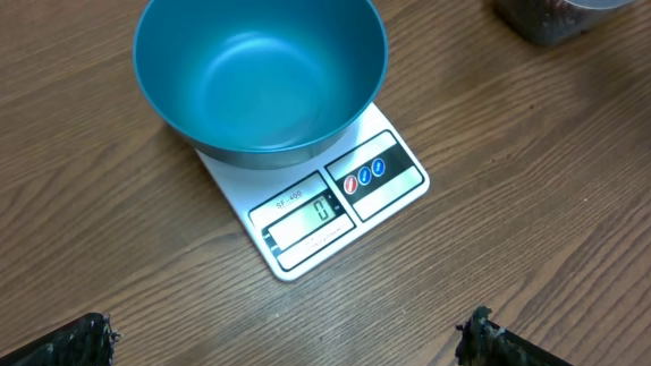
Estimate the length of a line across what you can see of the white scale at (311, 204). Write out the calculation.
True size ≈ 15.1 cm
Edges: (241, 220), (392, 125)
Size in the image = sqrt((392 - 241)^2 + (220 - 125)^2) = 178 px
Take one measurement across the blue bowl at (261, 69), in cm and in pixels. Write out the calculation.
True size ≈ 15.7 cm
Edges: (137, 76), (383, 76)
Size in the image = 383 - 137 = 246 px
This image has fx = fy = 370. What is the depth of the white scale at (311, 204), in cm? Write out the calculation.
Distance from the camera = focal length * true size / size in the image = 370 * 15.1 / 178 = 31.4 cm
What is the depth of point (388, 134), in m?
0.315
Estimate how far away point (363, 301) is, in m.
0.288
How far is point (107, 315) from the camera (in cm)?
27.9
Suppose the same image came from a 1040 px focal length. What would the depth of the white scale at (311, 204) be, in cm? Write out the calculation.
Distance from the camera = focal length * true size / size in the image = 1040 * 15.1 / 178 = 88.2 cm
